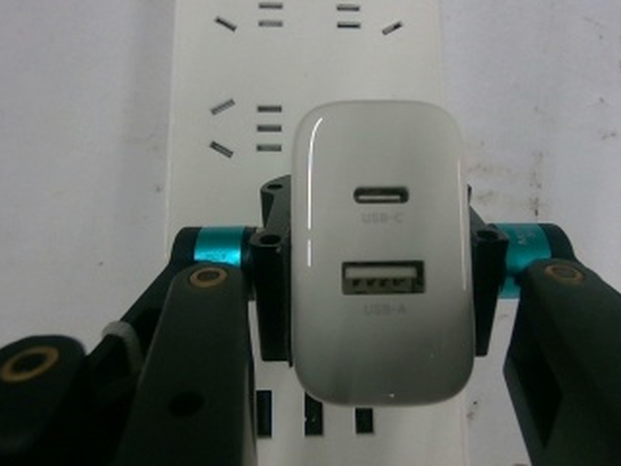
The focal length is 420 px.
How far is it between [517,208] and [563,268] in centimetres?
9.0

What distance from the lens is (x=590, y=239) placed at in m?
0.16

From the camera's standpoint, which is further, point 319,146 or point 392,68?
point 392,68

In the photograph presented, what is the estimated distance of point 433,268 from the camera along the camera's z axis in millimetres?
80

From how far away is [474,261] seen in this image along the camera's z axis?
0.08 metres

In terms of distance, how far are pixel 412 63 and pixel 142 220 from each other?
10.7 cm

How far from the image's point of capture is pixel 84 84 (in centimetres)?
16.1

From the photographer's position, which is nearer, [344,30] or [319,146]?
[319,146]

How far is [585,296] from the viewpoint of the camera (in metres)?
0.07

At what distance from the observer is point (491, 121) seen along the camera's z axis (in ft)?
0.54

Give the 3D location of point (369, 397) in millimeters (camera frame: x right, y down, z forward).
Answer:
(11, 31, 80)

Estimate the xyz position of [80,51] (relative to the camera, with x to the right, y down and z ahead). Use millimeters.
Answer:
(-88, -69, 164)

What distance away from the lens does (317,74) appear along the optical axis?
5.21 inches

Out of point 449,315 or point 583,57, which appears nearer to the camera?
point 449,315

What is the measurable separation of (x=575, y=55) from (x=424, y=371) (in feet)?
0.53

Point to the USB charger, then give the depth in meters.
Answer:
(383, 261), 0.080 meters

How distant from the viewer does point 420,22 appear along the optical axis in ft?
0.45

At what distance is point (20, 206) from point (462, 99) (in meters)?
0.17
